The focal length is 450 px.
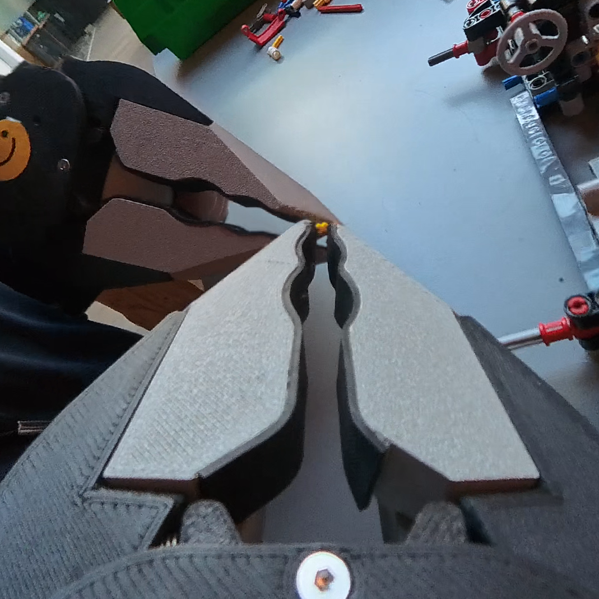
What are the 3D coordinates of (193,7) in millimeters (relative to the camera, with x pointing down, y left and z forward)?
(-359, 129, 535)

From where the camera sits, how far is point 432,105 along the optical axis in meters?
0.243

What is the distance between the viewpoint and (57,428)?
2.94 inches

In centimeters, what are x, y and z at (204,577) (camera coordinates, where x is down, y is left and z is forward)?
(3.0, 1.0, 5.3)

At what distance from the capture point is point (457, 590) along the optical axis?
0.050m

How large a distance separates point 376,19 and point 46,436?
363 mm

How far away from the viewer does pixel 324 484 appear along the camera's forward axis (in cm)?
17.8

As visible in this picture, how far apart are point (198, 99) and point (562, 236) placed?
1.410 ft

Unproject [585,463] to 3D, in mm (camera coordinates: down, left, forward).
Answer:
(24, -43, 67)

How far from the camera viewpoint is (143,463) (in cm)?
6.9

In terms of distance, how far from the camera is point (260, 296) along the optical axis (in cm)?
10.2

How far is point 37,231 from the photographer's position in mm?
186

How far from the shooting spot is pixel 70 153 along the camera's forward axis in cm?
17.9

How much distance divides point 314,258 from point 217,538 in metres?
0.084

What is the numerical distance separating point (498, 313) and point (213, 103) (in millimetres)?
387

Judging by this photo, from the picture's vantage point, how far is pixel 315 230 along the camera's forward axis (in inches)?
5.10
